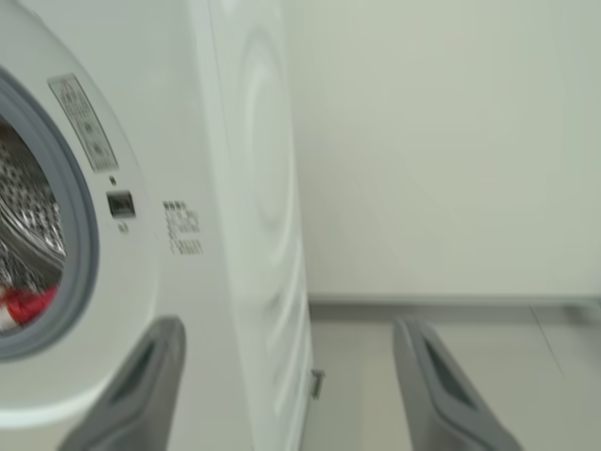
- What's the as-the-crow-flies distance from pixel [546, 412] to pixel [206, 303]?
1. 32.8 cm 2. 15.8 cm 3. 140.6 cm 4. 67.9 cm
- 4
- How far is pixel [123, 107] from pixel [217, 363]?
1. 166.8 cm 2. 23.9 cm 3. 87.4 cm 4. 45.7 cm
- 2
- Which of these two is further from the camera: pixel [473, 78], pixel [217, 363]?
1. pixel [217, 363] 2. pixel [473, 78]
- 2
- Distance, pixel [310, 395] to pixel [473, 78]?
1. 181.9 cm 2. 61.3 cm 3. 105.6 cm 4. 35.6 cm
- 2
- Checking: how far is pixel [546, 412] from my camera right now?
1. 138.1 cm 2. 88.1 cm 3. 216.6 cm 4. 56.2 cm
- 2
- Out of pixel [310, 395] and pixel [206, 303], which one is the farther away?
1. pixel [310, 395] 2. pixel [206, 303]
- 1
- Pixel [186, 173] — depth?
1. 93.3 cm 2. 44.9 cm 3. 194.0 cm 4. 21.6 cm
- 2
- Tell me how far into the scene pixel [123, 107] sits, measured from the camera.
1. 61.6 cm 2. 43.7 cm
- 2
